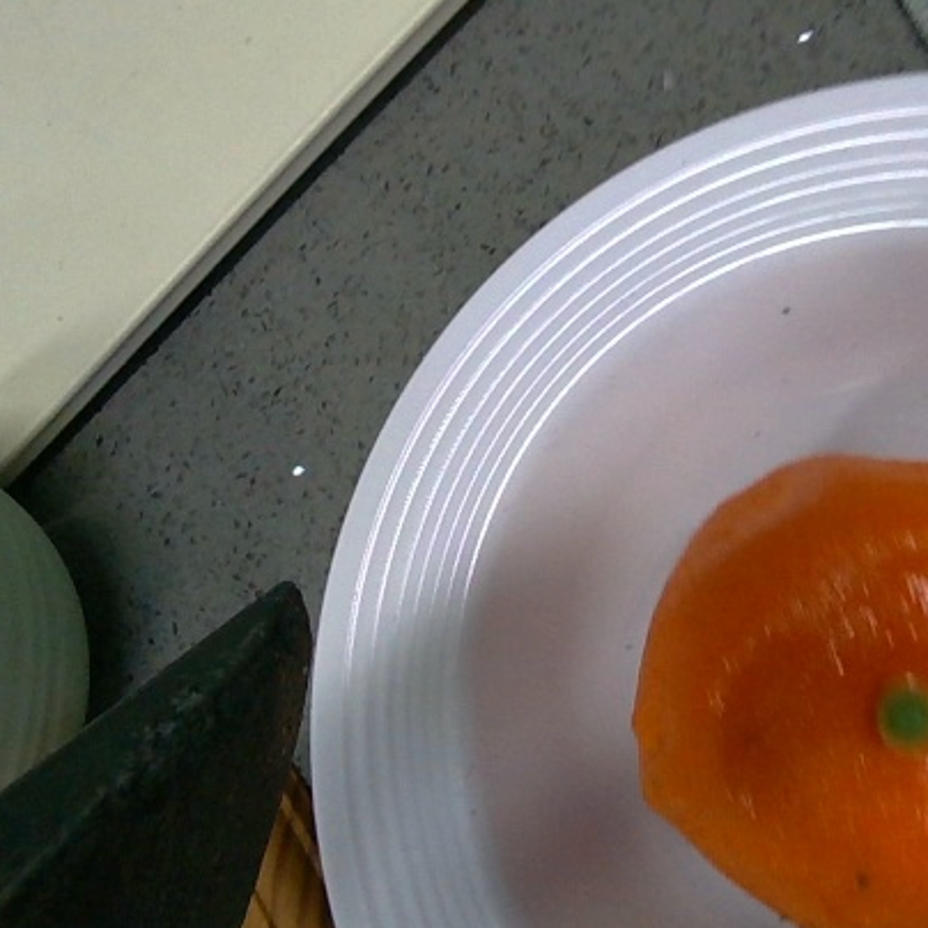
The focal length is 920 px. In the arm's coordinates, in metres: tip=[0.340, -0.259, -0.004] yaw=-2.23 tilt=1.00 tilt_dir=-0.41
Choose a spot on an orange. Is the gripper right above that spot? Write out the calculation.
Orange: at (871, 701)
Going straight down, the gripper lands at: (725, 653)
Offset right in the image: about 0.018 m
Offset up in the image: about -0.007 m
Image right, in the arm's axes = (cos(yaw), sin(yaw)) = (cos(-2.23), sin(-2.23)) = (-0.612, -0.790)
Image up, in the arm's axes = (-sin(yaw), cos(yaw)) = (0.790, -0.612)
Move = offset right * image right + offset up * image up = 0.018 * (-0.612, -0.790) + (-0.007) * (0.790, -0.612) = (-0.017, -0.010) m
Target = tip + move = (0.340, -0.259) + (-0.017, -0.010) = (0.323, -0.269) m
Distance to move = sqrt((-0.017)^2 + (-0.010)^2) = 0.01972 m
Lined up (within 0.02 m)? 0.01972 < 0.02, so yes
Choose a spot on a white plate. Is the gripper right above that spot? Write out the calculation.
White plate: at (439, 580)
Going straight down, the gripper lands at: (725, 653)
Offset right in the image: about -0.066 m
Offset up in the image: about 0.027 m
Image right, in the arm's axes = (cos(yaw), sin(yaw)) = (cos(-2.23), sin(-2.23)) = (-0.612, -0.790)
Image up, in the arm's axes = (-sin(yaw), cos(yaw)) = (0.790, -0.612)
Move = offset right * image right + offset up * image up = -0.066 * (-0.612, -0.790) + 0.027 * (0.790, -0.612) = (0.062, 0.036) m
Target = tip + move = (0.340, -0.259) + (0.062, 0.036) = (0.402, -0.223) m
Distance to move = sqrt(0.062^2 + 0.036^2) = 0.072 m
Lined up (within 0.02 m)? 0.072 >= 0.02, so no
